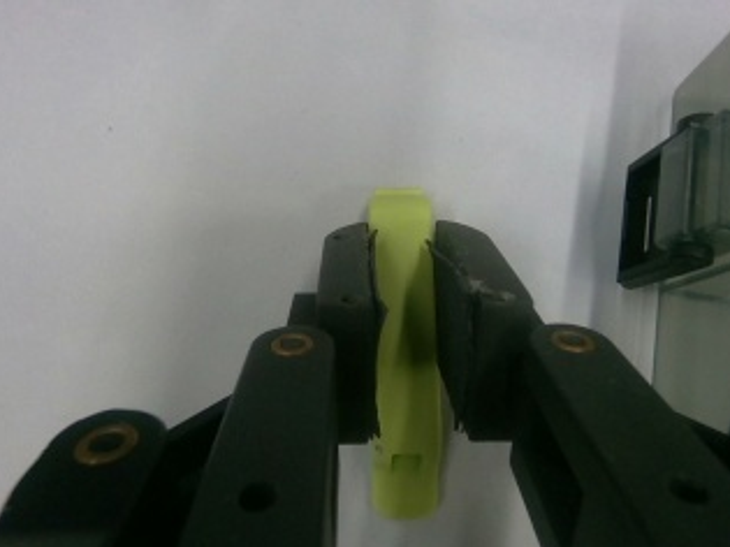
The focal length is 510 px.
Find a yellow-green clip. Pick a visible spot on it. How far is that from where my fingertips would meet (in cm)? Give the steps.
Where the fingertips would meet: at (405, 307), depth ≈ 11.2 cm
Yellow-green clip: at (406, 348), depth ≈ 8.6 cm
Forward = object depth - fingertip depth = 8.6 - 11.2 = -2.6 cm
Right of the fingertips ≈ -0.2 cm
Down from the fingertips ≈ 0.6 cm
Total distance = sqrt(forward^2 + right^2 + down^2) = sqrt((-2.6)^2 + (-0.2)^2 + 0.6^2) = 2.7 cm
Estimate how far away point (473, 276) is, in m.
0.078
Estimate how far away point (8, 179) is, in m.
0.117
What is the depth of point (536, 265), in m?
0.109
